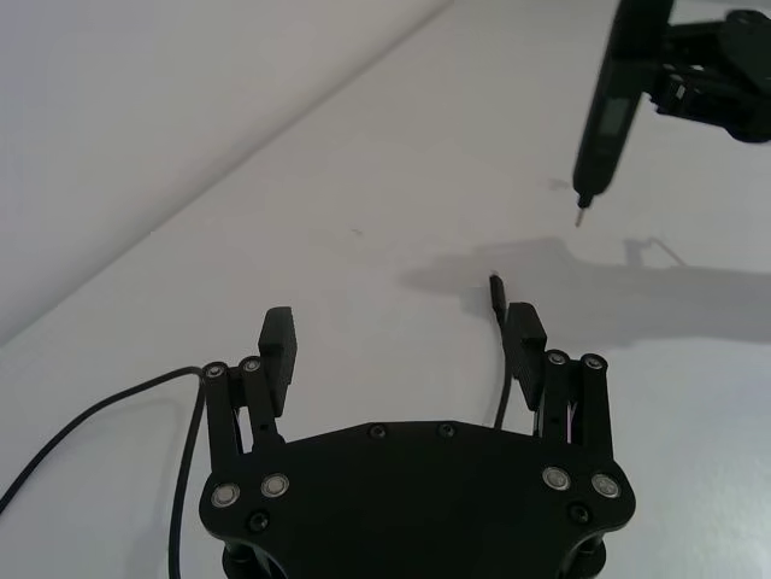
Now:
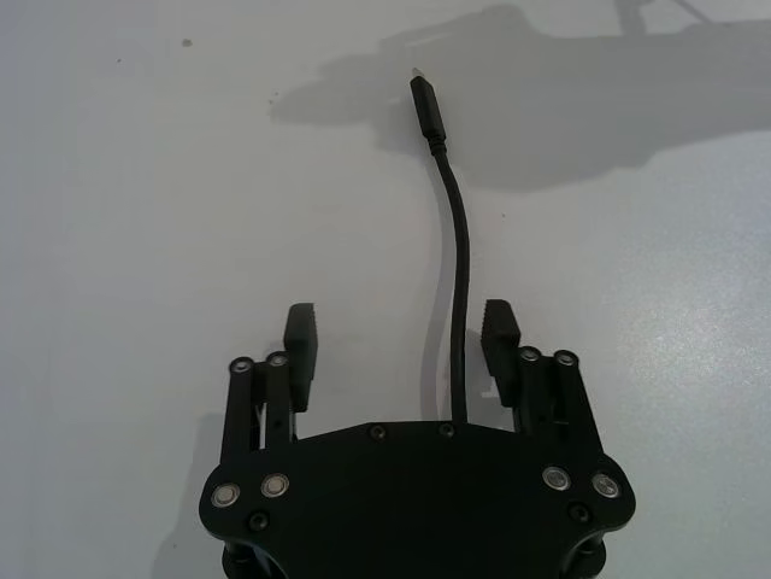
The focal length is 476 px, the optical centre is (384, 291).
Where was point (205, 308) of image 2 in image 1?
[343, 396]
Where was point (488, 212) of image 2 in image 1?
hidden
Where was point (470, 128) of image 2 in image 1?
hidden
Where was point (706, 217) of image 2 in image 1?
[667, 388]
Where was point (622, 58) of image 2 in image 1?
[625, 280]
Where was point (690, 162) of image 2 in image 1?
[661, 352]
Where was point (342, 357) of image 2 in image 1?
hidden
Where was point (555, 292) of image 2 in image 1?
hidden
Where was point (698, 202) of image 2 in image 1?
[663, 378]
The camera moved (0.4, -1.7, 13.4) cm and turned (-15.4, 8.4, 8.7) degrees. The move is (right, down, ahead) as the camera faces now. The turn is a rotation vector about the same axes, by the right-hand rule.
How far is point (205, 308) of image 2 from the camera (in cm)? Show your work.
Match in image 1: (343, 396)
Lens distortion: small
With the camera's turn undone = (343, 396) rotated by (15.4, -8.4, -8.7) degrees = (280, 278)
Disparity in x = 280 - 205 = 75 px
Pixels from centre = 280 - 384 = -104 px
Depth = (focal length * move right - pixels from centre * move ahead) / disparity = (476 * 0.4 - (-104) * 13.4) / 75 = (190.4 - (-1393.6)) / 75 = 1584 / 75 = 21.1 cm
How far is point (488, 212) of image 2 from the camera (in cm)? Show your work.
Match in image 1: hidden, so can't triangulate
Depth by eye: about 20.5 cm
